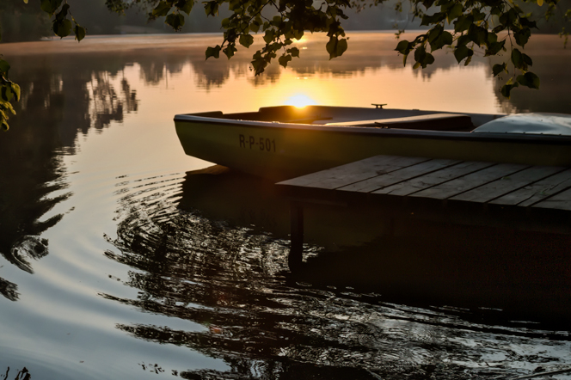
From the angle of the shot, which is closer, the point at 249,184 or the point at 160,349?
the point at 160,349

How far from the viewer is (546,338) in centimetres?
508

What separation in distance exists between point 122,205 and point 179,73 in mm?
30116

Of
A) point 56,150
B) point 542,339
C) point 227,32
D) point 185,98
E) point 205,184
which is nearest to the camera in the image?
point 227,32

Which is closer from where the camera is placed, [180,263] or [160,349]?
[160,349]

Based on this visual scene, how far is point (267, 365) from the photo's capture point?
4.58 meters

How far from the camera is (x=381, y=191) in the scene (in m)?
6.56

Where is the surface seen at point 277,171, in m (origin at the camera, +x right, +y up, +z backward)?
(-0.13, 0.28, -10.35)

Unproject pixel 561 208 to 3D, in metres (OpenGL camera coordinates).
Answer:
(2.26, -0.15, -5.67)

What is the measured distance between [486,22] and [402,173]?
4429mm

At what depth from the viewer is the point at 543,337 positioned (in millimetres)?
5103

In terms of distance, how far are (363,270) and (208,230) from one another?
2182 millimetres

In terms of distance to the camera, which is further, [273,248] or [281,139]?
[281,139]

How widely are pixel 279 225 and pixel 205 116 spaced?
3.89m

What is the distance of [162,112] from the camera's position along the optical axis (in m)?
20.4

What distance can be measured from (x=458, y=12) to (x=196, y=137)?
8567 millimetres

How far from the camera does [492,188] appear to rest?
257 inches

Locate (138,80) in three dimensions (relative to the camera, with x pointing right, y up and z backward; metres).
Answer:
(-7.17, 5.35, -32.98)

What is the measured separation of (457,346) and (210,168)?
7788 mm

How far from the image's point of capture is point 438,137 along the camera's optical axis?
824 cm

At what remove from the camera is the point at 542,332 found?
5203mm

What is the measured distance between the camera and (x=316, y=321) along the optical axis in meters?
5.42

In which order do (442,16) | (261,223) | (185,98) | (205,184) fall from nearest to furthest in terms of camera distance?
(442,16), (261,223), (205,184), (185,98)
